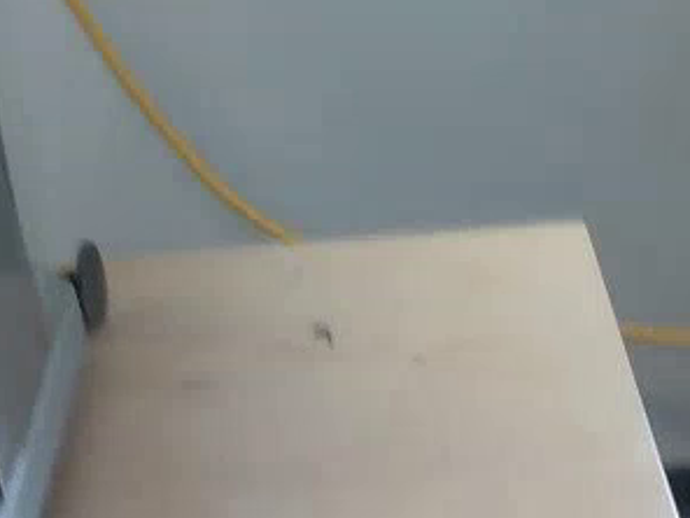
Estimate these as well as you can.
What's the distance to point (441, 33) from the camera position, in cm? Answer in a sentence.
Point (441, 33) lies at roughly 120.9 centimetres from the camera.
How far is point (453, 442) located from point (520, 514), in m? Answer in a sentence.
Between point (453, 442) and point (520, 514), the distance is 0.061 metres.
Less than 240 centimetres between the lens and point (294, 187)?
Yes
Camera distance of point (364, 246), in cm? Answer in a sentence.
In camera coordinates, point (364, 246) has a depth of 84.9 centimetres.
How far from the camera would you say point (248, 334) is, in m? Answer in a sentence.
Point (248, 334) has a depth from the camera of 0.775 metres.
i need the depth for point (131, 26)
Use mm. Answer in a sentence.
The distance from the camera to point (131, 26) is 1222 millimetres.
